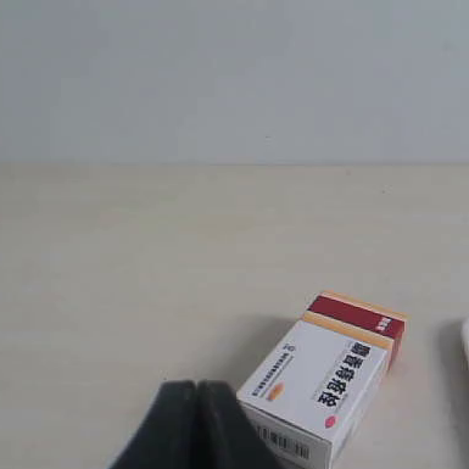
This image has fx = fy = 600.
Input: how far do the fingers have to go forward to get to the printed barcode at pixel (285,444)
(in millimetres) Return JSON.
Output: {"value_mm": 168}
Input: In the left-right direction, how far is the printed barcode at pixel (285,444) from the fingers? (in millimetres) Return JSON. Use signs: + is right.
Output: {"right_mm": 47}
